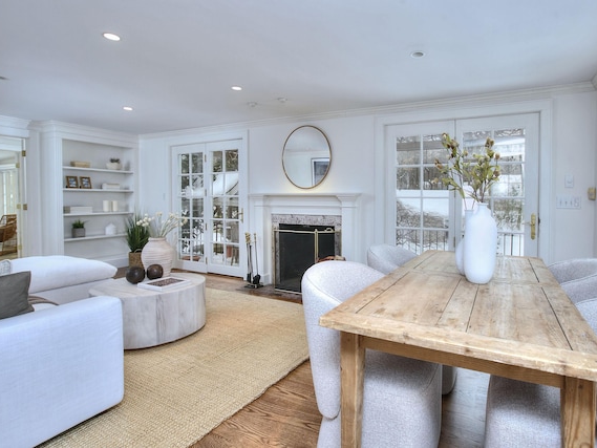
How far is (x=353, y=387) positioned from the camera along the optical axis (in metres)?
1.25

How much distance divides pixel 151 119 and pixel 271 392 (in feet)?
13.3

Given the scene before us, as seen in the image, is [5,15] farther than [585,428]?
Yes

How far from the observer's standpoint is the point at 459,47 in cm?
256

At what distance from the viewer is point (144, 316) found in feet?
8.80

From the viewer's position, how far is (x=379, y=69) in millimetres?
2995

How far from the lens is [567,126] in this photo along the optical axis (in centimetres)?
340

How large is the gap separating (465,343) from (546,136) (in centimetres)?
341

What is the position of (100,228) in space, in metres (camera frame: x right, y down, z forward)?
(-3.28, 0.07, 6.05)

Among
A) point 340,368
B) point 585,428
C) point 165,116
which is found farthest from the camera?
point 165,116

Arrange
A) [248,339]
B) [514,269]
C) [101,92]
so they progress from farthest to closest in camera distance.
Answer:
[101,92] > [248,339] > [514,269]

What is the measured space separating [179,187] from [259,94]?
9.03 feet

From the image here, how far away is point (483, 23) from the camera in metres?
2.22

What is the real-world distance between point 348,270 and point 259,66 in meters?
2.02

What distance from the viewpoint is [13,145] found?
635 centimetres

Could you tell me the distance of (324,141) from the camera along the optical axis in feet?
14.8

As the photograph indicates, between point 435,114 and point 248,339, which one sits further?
point 435,114

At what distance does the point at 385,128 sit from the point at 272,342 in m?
2.76

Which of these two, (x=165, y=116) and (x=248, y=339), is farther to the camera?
(x=165, y=116)

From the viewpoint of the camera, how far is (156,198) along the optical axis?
6094 mm

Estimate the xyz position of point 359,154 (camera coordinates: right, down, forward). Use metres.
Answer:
(0.73, -0.83, 4.34)

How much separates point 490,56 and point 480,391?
7.77ft

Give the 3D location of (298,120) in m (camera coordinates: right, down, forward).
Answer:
(0.00, -1.34, 4.66)
